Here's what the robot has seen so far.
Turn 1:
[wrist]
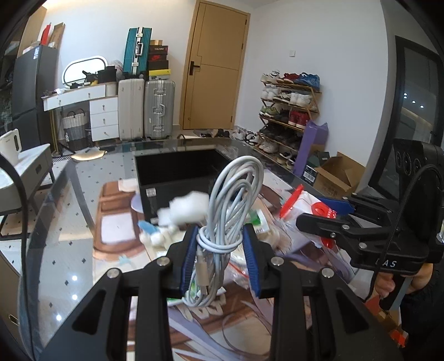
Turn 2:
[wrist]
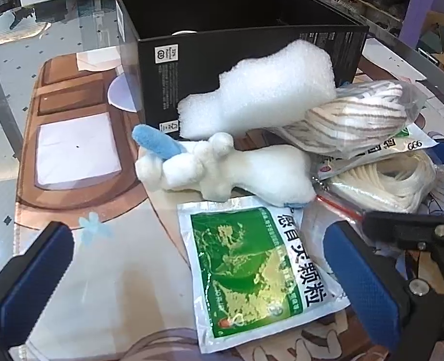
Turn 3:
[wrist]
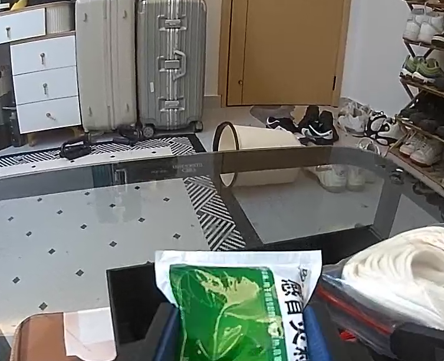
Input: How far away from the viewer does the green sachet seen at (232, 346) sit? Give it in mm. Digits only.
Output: 108
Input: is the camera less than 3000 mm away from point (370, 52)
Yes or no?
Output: yes
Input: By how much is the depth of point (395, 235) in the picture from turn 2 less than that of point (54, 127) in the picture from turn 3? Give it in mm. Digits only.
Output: 1618
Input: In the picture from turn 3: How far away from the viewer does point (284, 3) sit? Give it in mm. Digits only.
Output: 2213
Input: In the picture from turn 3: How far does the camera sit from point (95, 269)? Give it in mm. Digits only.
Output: 300
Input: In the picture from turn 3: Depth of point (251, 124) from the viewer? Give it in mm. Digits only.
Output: 2100
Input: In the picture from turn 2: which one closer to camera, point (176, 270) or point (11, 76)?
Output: point (176, 270)
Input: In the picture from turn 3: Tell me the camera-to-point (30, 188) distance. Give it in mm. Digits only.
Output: 445
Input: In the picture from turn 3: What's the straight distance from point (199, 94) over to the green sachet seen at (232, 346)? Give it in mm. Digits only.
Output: 1836
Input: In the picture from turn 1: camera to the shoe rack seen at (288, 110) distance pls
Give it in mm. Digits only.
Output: 1613
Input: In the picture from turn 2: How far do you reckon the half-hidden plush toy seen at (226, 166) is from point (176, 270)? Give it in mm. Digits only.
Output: 58
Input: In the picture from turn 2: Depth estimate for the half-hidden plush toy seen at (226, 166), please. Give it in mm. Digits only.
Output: 154
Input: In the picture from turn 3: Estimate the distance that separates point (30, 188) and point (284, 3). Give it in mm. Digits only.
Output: 2241
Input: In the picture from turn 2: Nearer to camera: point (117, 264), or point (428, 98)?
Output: point (117, 264)
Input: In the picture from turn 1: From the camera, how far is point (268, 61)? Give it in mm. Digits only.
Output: 1813
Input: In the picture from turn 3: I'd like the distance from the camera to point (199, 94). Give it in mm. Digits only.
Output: 1869
